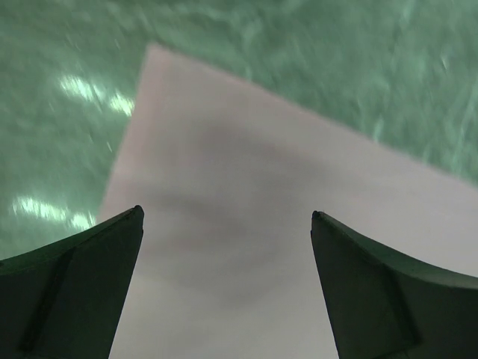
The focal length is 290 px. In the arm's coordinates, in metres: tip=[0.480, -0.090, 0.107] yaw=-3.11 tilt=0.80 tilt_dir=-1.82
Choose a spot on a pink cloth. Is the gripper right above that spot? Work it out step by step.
Pink cloth: pixel (228, 167)
Going straight down, the gripper lands at: (201, 189)
Offset right in the image ≈ 0.022 m
Offset up in the image ≈ 0.017 m
Image right, in the arm's axes = (cos(yaw), sin(yaw)) = (cos(-3.11), sin(-3.11)) = (-1.000, -0.032)
Image up, in the arm's axes = (-sin(yaw), cos(yaw)) = (0.032, -1.000)
Move = offset right × image right + offset up × image up = 0.022 × (-1.000, -0.032) + 0.017 × (0.032, -1.000) = (-0.021, -0.018) m
Goal = tip + move = (0.480, -0.090) + (-0.021, -0.018) = (0.459, -0.108) m
Length of the move = √((-0.021)² + (-0.018)²) = 0.028 m
Lined up (within 0.02 m)? 0.028 ≥ 0.02, so no
